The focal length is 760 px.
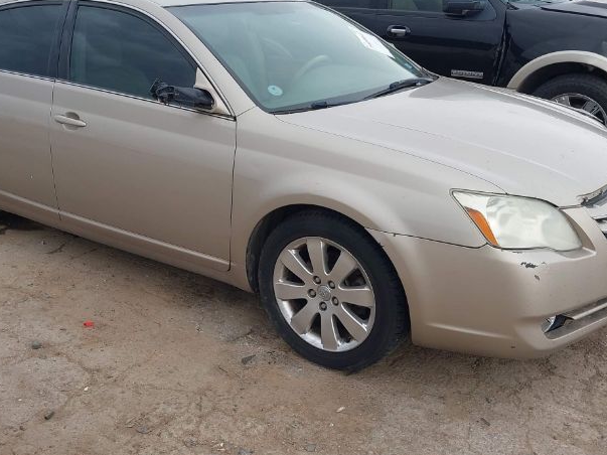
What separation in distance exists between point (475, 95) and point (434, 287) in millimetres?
1549

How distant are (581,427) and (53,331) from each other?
2.45 metres

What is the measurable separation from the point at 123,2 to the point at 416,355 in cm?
239

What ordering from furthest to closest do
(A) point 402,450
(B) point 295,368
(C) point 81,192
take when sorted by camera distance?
(C) point 81,192, (B) point 295,368, (A) point 402,450

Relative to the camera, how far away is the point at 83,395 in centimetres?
320

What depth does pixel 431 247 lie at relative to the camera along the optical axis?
9.62 ft

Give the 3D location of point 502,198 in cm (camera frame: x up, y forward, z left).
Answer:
(11, 292, -77)

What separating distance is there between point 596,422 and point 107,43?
9.89ft

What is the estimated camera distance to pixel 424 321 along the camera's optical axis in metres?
3.04

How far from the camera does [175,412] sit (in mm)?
3085

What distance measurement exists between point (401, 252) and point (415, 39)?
3.89 m

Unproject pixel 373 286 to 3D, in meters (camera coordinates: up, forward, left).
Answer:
(-0.24, 3.10, -0.29)

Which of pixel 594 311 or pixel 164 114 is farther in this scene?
pixel 164 114

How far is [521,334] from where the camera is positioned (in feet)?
9.63

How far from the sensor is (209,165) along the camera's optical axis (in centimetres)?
353

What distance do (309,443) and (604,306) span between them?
1332 millimetres

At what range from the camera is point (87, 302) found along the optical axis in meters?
4.07

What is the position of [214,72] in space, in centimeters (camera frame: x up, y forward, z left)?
(74, 359, 43)

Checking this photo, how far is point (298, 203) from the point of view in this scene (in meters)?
3.25

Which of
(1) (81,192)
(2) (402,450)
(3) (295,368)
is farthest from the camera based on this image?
(1) (81,192)

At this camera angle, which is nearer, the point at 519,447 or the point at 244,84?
the point at 519,447

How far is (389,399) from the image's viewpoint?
320 cm

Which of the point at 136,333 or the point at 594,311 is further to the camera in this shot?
the point at 136,333
